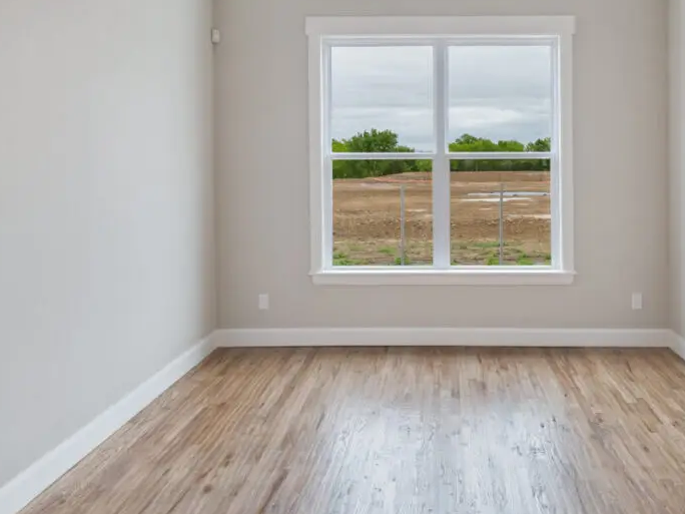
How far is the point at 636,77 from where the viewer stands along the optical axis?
514cm

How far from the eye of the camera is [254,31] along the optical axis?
17.6 feet

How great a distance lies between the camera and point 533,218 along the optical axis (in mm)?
5493

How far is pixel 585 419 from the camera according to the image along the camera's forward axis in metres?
4.00

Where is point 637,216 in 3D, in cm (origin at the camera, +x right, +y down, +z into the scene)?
(214, -29, 528)

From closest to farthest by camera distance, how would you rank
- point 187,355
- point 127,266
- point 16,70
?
point 16,70
point 127,266
point 187,355

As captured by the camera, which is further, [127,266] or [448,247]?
[448,247]

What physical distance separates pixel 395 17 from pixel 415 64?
0.38 meters

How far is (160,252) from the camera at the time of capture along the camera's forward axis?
463 centimetres

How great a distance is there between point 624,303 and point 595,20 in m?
2.05

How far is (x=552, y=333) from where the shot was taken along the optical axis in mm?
5452

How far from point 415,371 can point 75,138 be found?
2562 mm

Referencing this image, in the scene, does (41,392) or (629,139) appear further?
(629,139)

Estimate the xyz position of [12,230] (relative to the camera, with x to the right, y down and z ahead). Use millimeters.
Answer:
(-1278, -119, 3098)

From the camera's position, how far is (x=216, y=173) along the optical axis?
5560 mm

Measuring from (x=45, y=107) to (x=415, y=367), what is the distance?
2842 millimetres

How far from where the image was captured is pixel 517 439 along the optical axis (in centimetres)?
376

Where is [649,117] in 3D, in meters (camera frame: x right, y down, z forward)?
(2.22, -1.00, 5.17)

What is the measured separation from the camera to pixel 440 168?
5.51m

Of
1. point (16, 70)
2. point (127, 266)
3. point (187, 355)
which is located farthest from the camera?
point (187, 355)

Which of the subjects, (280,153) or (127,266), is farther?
(280,153)

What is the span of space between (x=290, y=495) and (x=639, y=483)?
1.46 metres

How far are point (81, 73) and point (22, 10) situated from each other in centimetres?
52
